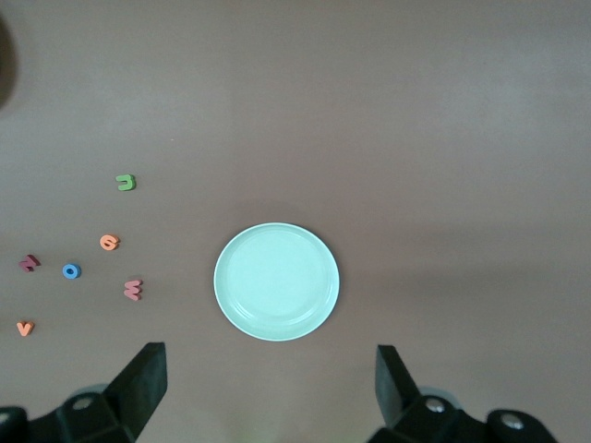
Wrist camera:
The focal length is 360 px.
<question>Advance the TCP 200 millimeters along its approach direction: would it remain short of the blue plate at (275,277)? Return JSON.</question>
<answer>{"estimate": true}</answer>
